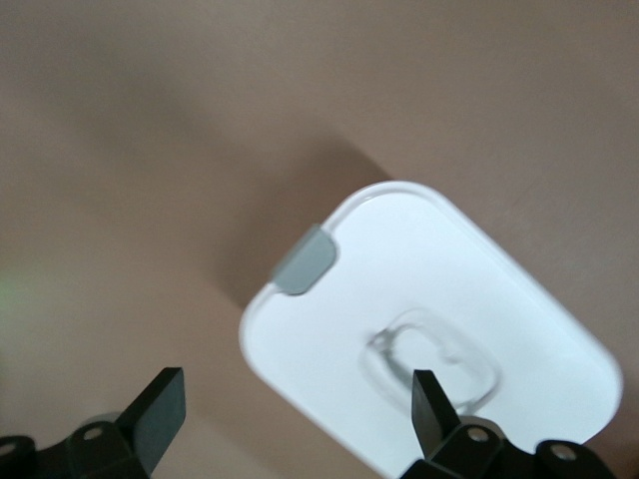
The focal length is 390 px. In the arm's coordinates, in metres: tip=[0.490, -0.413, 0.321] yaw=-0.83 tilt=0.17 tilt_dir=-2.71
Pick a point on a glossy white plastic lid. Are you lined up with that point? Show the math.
Glossy white plastic lid: at (417, 291)
Where the gripper would land: (320, 267)
Offset right in the picture ≈ 0.083 m
Offset up in the picture ≈ -0.025 m
Picture right, in the arm's axes = (cos(yaw), sin(yaw)) = (cos(-0.83), sin(-0.83)) = (0.675, -0.738)
Picture up, in the arm's axes = (-sin(yaw), cos(yaw)) = (0.738, 0.675)
Move = offset right * picture right + offset up * picture up = 0.083 * (0.675, -0.738) + (-0.025) * (0.738, 0.675) = (0.038, -0.078) m
Goal = tip + move = (0.490, -0.413) + (0.038, -0.078) = (0.528, -0.491) m
Length of the move = sqrt(0.038^2 + (-0.078)^2) = 0.087 m
Lined up (within 0.02 m)? 0.087 >= 0.02, so no
